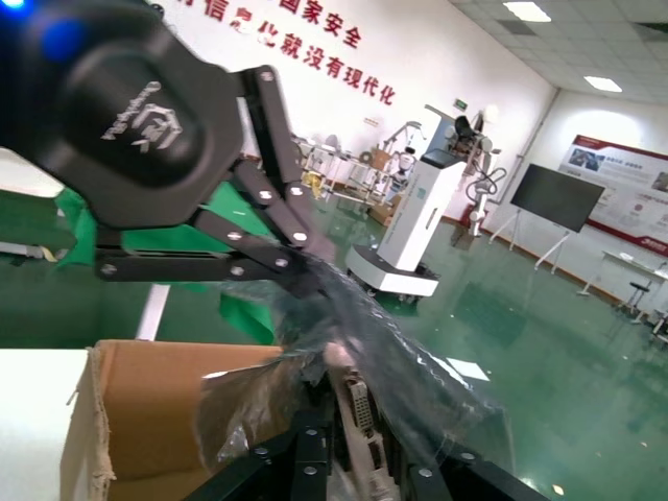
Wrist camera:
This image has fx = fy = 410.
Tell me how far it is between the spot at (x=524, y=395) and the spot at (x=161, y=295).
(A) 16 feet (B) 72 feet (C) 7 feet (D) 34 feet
C
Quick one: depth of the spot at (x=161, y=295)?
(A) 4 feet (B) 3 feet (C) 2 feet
A
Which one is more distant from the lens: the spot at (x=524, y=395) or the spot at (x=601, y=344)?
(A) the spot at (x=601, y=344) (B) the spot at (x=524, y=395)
A
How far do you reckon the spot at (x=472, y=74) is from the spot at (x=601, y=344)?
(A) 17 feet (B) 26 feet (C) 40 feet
A
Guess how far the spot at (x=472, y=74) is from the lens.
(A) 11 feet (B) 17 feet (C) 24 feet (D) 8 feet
C
